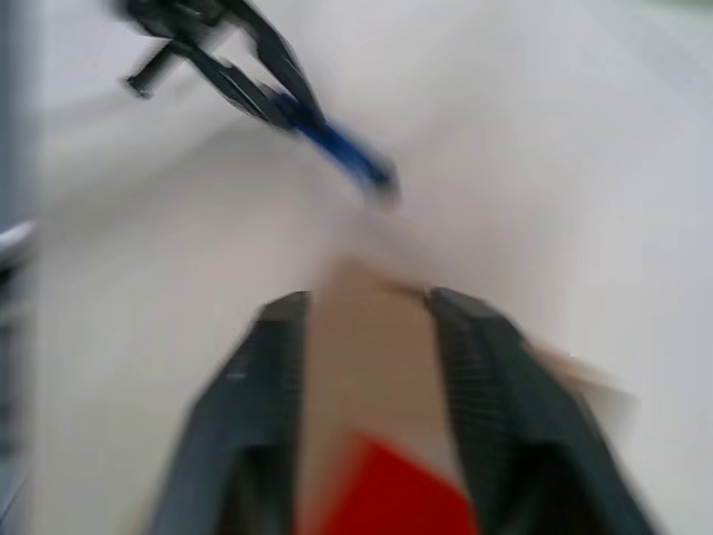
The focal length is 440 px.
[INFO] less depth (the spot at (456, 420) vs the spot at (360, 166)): The spot at (456, 420).
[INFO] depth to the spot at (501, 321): 7.7 cm.
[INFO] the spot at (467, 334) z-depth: 7.6 cm.
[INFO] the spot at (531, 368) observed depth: 6.7 cm.
